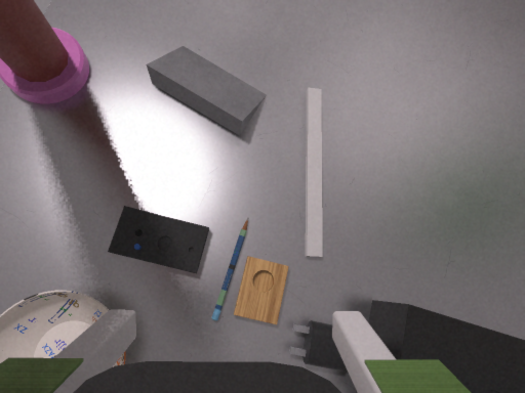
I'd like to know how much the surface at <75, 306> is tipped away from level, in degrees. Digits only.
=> 47
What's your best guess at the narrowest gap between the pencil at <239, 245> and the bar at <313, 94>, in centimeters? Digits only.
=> 6.6
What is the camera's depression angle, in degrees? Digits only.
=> 73
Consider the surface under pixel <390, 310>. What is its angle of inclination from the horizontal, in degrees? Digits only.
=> 90
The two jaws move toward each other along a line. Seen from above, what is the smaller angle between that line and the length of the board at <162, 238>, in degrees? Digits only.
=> 13
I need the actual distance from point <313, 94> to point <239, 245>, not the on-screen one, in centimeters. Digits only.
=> 21.1
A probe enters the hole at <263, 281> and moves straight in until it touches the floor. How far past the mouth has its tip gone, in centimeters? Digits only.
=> 0.7
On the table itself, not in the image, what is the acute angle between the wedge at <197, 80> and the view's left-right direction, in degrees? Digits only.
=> 30
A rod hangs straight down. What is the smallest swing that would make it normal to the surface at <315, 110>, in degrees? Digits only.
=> 0
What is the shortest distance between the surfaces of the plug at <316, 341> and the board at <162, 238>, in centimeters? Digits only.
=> 11.4
